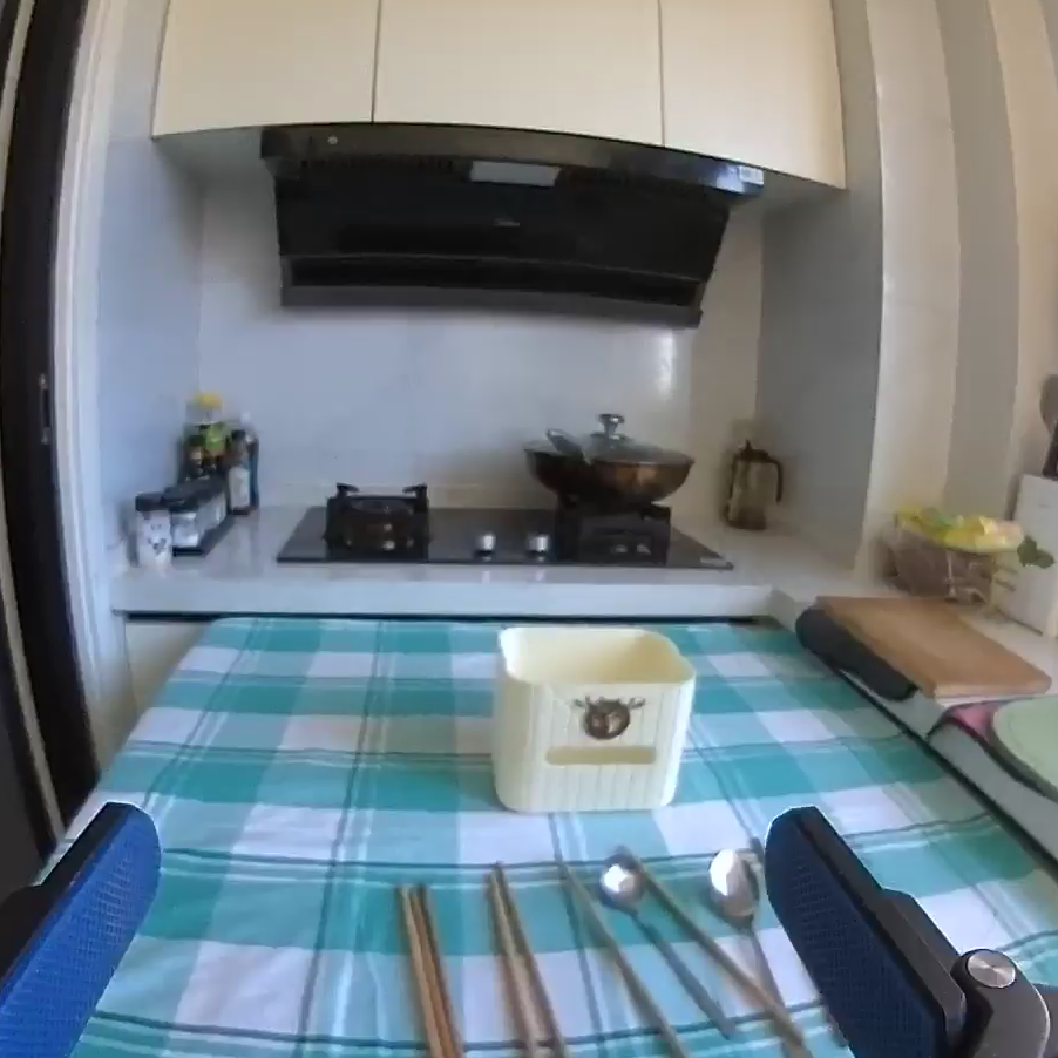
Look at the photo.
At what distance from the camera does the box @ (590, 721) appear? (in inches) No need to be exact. 23 inches.
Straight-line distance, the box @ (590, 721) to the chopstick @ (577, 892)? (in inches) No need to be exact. 6 inches or so.
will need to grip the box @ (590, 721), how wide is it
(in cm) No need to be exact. The box @ (590, 721): about 17 centimeters.
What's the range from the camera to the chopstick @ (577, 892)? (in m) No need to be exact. Looks like 0.50 meters.
